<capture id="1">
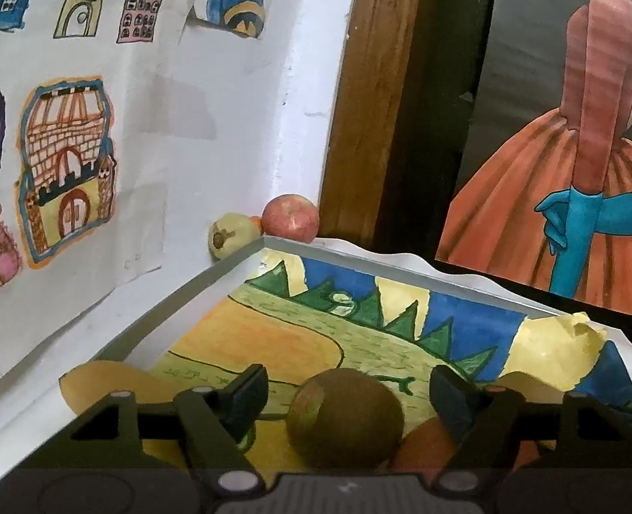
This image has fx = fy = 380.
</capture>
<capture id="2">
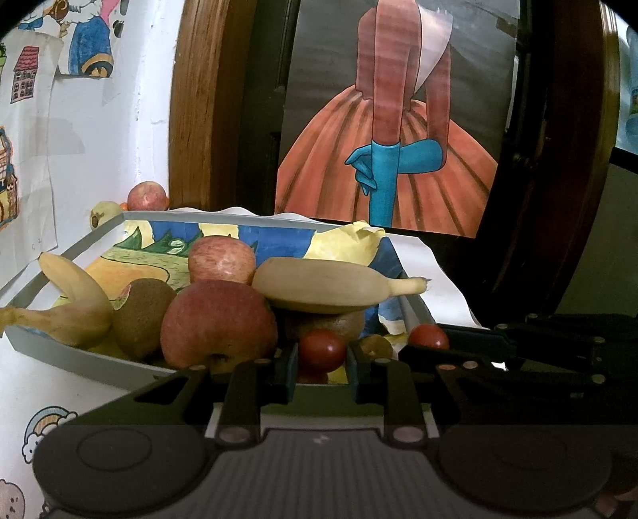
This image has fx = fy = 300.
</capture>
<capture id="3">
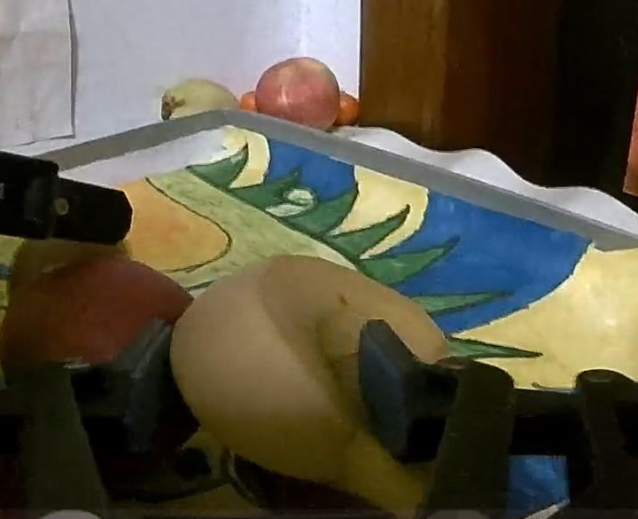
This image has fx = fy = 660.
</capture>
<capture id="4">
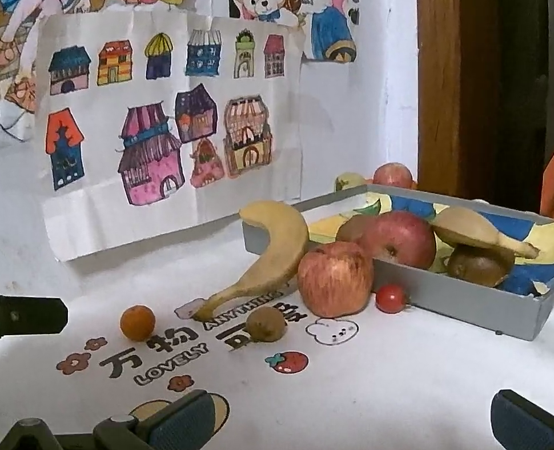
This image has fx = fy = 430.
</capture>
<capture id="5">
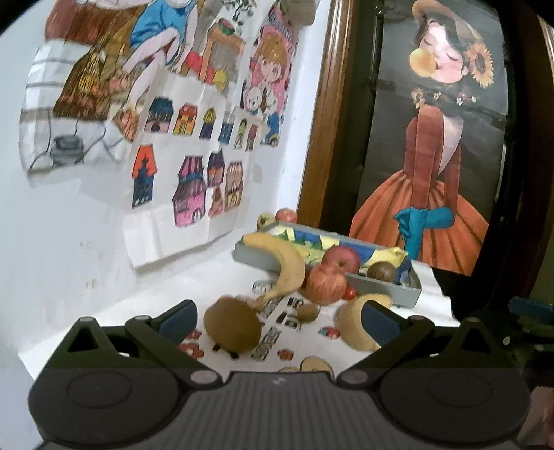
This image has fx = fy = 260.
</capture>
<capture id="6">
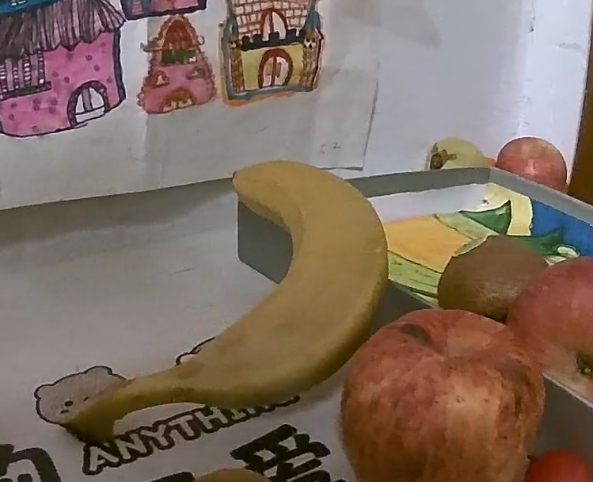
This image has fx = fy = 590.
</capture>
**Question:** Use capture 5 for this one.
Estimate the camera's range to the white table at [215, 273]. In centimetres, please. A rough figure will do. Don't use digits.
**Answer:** Forty-two centimetres.

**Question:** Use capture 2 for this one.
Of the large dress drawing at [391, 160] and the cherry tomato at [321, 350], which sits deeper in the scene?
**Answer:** The large dress drawing.

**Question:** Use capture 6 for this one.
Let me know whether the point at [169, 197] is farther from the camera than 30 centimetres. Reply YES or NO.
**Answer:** YES.

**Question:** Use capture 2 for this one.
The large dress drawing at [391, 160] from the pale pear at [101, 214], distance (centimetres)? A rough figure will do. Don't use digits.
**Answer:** Sixty-two centimetres.

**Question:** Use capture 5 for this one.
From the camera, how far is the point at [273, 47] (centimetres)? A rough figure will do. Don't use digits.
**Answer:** Forty-eight centimetres.

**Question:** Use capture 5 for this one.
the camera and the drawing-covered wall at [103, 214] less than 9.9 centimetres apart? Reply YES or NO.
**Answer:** NO.

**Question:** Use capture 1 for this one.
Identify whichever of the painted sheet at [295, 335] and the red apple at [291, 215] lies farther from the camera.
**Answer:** The red apple.

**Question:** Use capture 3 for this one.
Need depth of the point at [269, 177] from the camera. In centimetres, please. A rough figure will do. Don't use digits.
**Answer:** Forty-two centimetres.

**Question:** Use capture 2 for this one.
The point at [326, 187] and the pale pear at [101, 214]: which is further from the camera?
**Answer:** The point at [326, 187].

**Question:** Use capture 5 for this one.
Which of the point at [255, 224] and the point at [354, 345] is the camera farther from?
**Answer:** The point at [255, 224].

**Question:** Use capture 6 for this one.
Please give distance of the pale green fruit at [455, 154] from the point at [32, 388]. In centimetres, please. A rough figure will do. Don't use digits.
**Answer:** Thirty-eight centimetres.

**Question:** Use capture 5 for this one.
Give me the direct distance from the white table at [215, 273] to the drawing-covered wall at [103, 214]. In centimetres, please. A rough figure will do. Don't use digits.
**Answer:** Twenty-two centimetres.

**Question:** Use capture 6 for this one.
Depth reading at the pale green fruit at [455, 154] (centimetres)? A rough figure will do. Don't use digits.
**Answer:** Forty-eight centimetres.

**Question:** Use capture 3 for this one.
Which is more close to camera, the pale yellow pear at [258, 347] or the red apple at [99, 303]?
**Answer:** The pale yellow pear.

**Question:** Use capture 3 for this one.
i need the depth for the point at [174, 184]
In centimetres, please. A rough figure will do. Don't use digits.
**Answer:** Forty-two centimetres.

